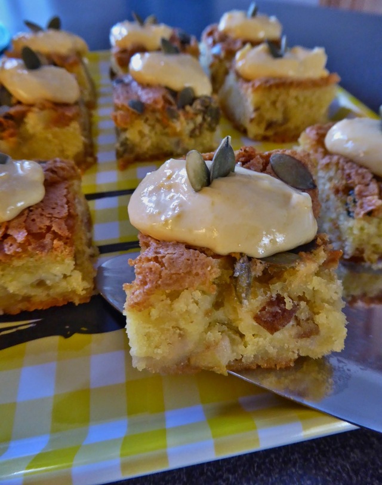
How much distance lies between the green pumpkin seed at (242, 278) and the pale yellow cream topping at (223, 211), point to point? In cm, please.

About 1.9 cm apart.

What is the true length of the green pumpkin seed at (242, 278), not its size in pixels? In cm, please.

I'd say 1.3 cm.

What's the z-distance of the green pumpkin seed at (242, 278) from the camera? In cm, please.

It's 15.0 cm away.

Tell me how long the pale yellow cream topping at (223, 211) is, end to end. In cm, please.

Somewhere around 5.1 cm.

